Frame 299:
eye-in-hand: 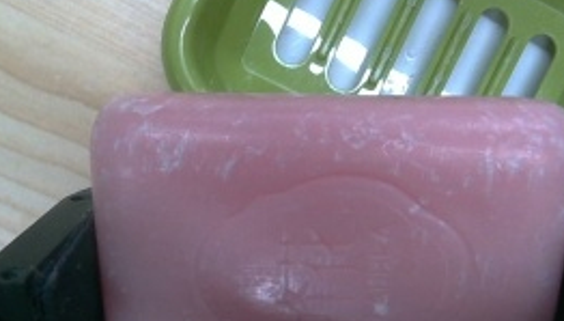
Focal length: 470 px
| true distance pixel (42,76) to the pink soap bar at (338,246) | 12.2 cm |
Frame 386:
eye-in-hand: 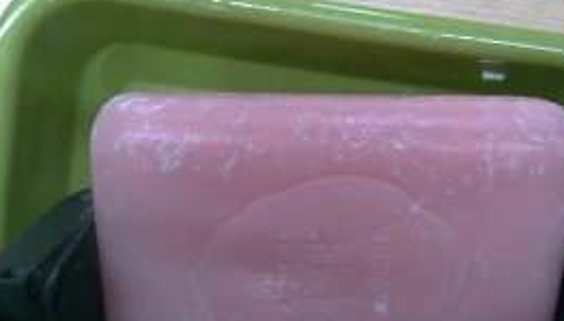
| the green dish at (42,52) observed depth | 9.5 cm |
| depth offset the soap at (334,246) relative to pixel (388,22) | -2.2 cm |
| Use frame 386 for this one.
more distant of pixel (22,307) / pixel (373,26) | pixel (373,26) |
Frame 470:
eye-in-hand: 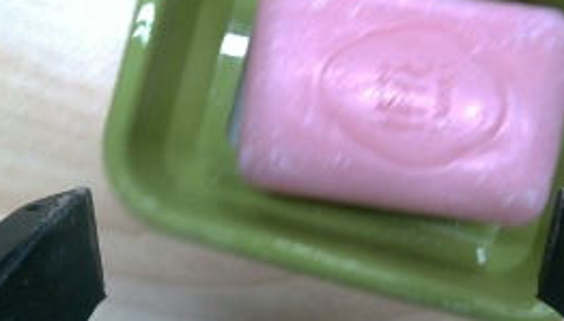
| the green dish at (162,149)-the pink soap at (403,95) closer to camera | the pink soap |
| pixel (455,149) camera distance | 10.5 cm |
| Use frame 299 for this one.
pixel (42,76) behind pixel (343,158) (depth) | 8.3 cm |
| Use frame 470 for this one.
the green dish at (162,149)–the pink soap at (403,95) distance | 6.7 cm |
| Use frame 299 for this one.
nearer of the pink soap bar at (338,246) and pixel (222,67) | the pink soap bar at (338,246) |
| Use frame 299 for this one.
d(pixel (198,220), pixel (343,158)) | 2.2 cm |
